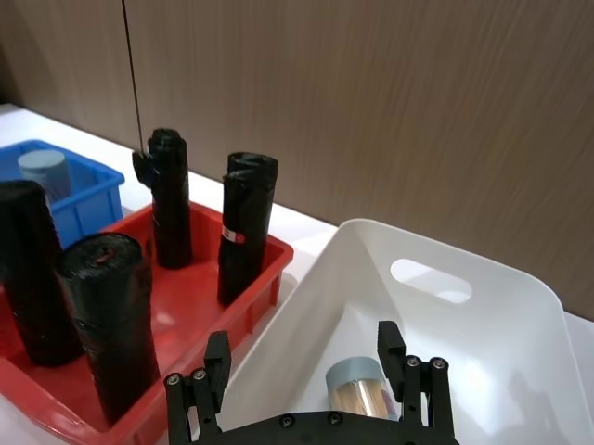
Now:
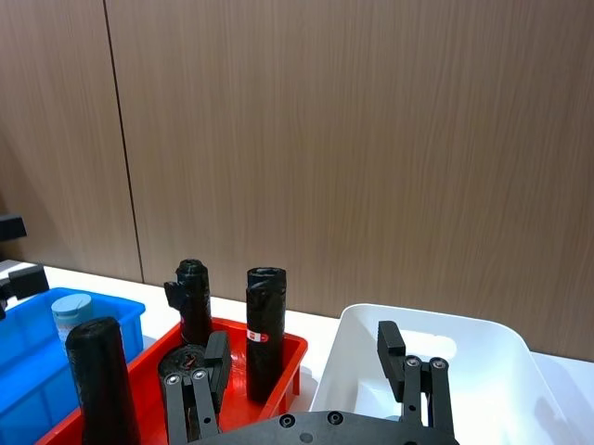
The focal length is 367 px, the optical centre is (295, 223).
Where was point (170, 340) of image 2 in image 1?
[140, 220]
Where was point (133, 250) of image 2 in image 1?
[132, 114]
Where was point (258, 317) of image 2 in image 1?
[234, 213]
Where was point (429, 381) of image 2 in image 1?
on the gripper
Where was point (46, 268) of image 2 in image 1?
[46, 120]
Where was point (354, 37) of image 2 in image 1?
out of view
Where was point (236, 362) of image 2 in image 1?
[215, 257]
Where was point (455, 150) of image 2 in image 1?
[552, 30]
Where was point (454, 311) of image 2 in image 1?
[481, 247]
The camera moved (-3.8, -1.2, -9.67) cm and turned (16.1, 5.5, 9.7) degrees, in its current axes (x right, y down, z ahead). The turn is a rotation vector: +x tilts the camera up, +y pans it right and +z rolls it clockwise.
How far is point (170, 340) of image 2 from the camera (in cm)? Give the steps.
In image 1: (140, 220)
Lens distortion: small
With the camera's turn undone = (140, 220) rotated by (-16.1, -5.5, -9.7) degrees = (99, 360)
Shift in x = 99 − 170 = -71 px
Pixels from centre = 99 − 295 = -196 px
Depth = (focal length × move right − pixels from centre × move ahead) ÷ shift = (367 × (-3.8) − (-196) × (-9.67)) ÷ (-71) = (-1394.6 − 1895.32) ÷ (-71) = -3289.92 ÷ (-71) = 46.3 cm
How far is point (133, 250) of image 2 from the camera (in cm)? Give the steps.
In image 1: (132, 114)
Lens distortion: small
With the camera's turn undone = (132, 114) rotated by (-16.1, -5.5, -9.7) degrees = (86, 249)
Shift in x = 86 − 133 = -47 px
Pixels from centre = 86 − 295 = -209 px
Depth = (focal length × move right − pixels from centre × move ahead) ÷ shift = (367 × (-3.8) − (-209) × (-9.67)) ÷ (-47) = (-1394.6 − 2021.03) ÷ (-47) = -3415.63 ÷ (-47) = 72.7 cm
